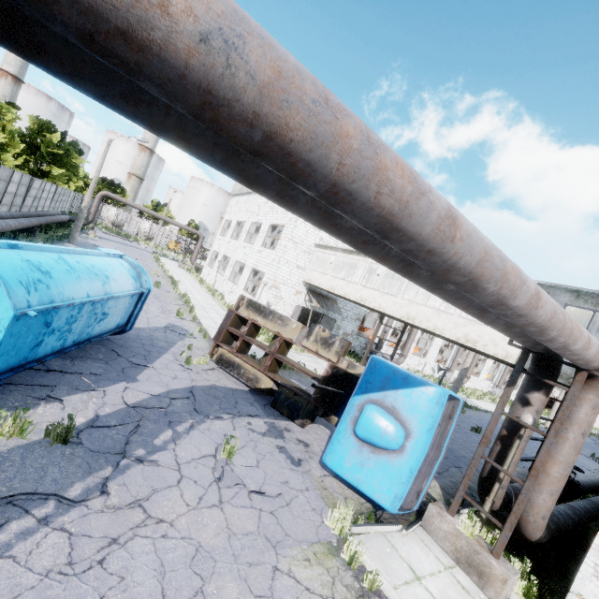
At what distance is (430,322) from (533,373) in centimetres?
668

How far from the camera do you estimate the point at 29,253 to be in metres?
5.83

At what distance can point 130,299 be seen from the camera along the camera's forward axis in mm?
9195

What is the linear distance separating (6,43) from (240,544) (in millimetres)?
6229

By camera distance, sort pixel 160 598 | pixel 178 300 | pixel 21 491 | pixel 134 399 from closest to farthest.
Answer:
pixel 160 598, pixel 21 491, pixel 134 399, pixel 178 300

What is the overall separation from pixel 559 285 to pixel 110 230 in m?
57.2

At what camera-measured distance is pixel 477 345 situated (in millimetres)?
11859

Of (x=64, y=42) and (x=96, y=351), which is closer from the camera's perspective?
(x=64, y=42)

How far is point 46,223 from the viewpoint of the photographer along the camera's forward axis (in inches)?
893

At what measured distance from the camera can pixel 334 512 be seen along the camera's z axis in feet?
19.4

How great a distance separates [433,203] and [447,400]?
6397 millimetres

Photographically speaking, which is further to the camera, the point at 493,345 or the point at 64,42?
the point at 493,345

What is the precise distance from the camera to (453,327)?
12.9 meters

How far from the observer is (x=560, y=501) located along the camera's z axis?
10227mm

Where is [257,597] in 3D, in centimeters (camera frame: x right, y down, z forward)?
(-57, 408, 410)

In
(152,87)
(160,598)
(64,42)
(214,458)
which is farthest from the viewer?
(214,458)

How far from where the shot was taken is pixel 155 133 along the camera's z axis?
7.47 feet

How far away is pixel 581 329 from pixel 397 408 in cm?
353

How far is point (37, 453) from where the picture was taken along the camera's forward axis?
4816mm

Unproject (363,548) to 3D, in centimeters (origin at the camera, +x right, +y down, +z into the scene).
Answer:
(113, 438, 526)

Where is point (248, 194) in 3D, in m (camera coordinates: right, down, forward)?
(-5.54, -11.43, 32.50)

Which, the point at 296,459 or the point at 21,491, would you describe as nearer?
the point at 21,491

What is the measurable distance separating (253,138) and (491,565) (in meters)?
8.45
